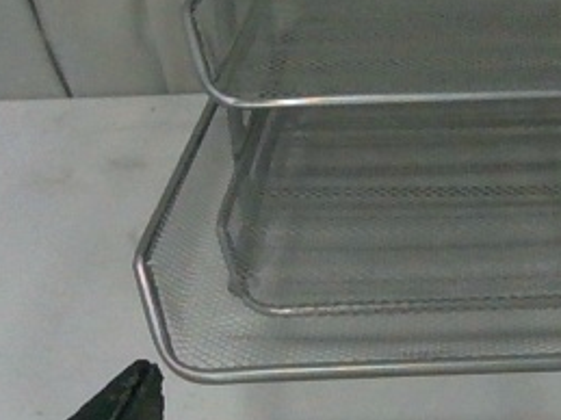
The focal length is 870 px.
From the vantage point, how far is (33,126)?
762 mm

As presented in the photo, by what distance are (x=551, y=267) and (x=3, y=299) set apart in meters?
0.342

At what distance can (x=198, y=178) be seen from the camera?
44.0 centimetres

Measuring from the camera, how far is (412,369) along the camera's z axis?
1.087ft

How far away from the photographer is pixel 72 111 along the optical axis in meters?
0.781

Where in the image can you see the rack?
(453, 96)

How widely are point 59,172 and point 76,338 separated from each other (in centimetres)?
20.1

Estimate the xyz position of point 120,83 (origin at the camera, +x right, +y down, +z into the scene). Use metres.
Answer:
(-0.137, -0.112, 0.778)

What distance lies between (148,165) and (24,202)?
9.3 cm

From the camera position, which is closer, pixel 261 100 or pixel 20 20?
pixel 261 100

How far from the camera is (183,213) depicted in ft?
1.335

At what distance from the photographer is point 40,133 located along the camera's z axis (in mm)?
754

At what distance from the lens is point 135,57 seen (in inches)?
29.92

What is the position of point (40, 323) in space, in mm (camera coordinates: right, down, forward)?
(-142, 68, 547)

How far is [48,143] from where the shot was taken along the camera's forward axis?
0.735 m

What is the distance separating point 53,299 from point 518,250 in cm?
29.4
